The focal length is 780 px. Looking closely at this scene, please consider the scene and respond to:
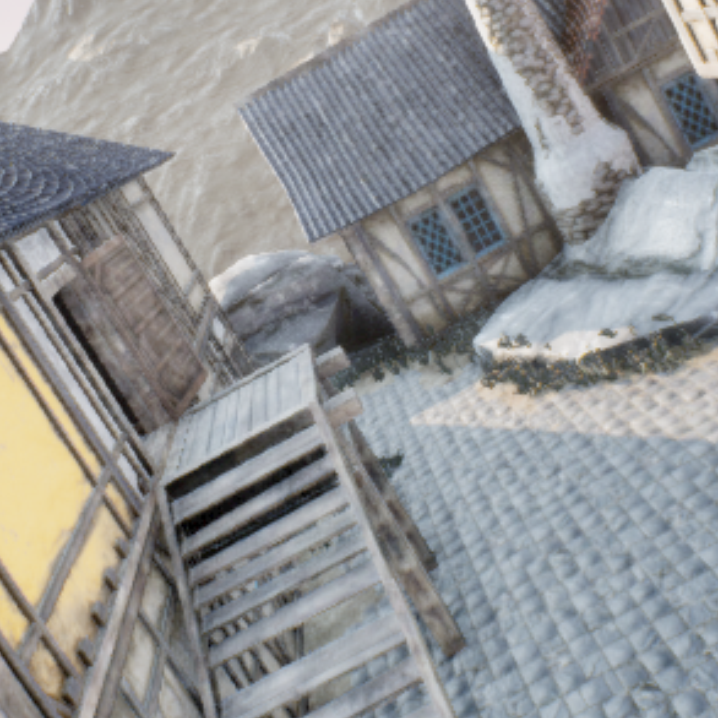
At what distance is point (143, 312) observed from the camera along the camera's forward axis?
9465mm

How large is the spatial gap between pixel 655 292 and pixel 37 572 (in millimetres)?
9748

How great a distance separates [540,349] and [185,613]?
771 centimetres

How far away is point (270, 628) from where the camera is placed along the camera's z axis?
6.81 metres

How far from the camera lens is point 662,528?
880 centimetres

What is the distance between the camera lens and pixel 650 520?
8.98 m

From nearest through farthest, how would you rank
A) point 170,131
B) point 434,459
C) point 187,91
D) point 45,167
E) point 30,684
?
point 30,684
point 45,167
point 434,459
point 170,131
point 187,91

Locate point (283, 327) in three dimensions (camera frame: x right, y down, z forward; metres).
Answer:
(-1.71, -0.79, 17.13)

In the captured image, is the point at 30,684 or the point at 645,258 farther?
the point at 645,258

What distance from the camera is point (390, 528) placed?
8.24 metres

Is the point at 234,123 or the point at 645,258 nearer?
the point at 645,258

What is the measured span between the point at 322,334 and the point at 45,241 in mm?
9113

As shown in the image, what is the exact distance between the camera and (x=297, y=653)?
972 centimetres

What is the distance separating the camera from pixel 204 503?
24.7 feet

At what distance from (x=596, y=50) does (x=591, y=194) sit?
2.61 meters

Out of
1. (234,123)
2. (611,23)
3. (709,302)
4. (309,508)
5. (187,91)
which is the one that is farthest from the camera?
(187,91)

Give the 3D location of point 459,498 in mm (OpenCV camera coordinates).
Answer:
(1264, 1735, 11042)

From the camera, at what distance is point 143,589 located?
6.60m

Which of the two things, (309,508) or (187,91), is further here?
(187,91)

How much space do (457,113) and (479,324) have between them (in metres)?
4.07

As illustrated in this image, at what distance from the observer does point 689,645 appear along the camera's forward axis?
7.50 meters

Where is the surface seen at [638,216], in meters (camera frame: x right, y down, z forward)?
(4.52, -2.42, 13.16)

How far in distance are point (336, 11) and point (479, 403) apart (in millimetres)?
67315
